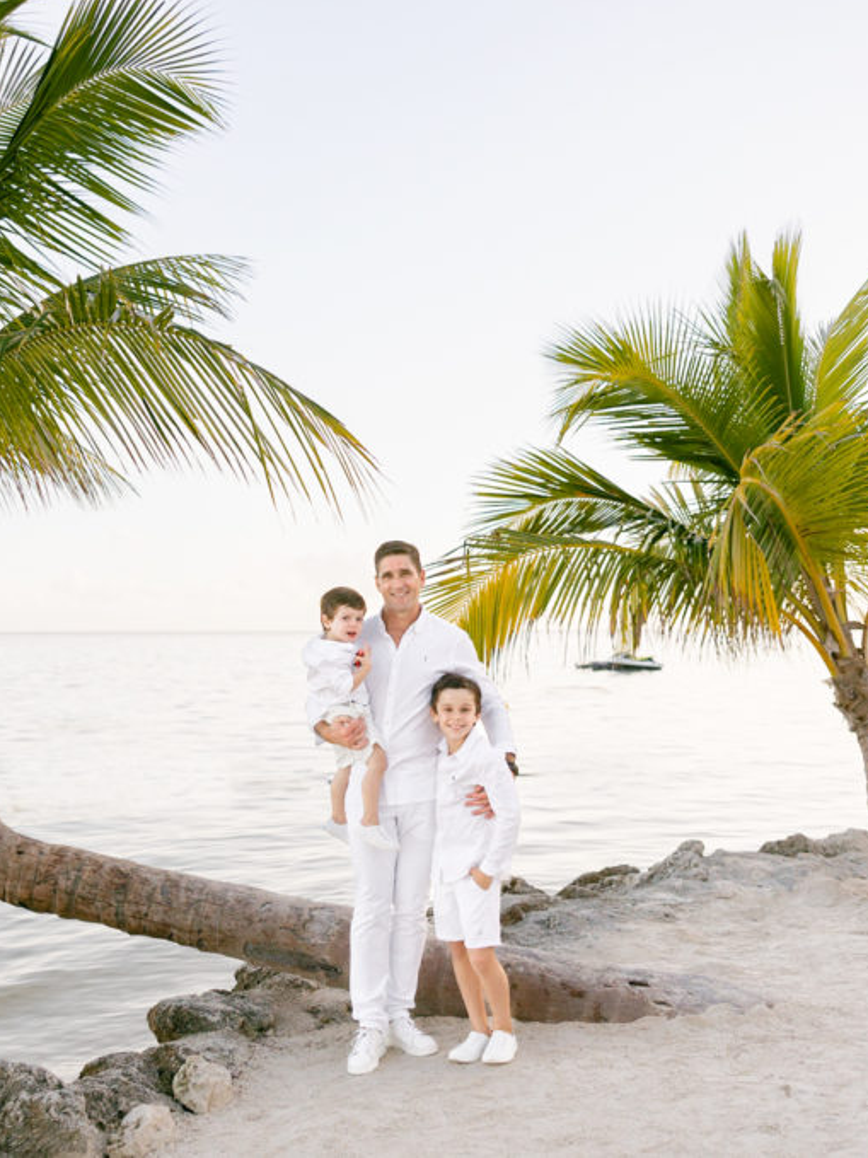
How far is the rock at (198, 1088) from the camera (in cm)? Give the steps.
Opposite edges: (170, 1085), (234, 1085)
Actual size ~ 27.3 cm
Size in pixels = 234 - 170 = 64 px
Focal length ~ 1110 px
Distance from the camera = focal length * actual size / size in pixels = 1110 * 27.3 / 64 = 473.5 cm
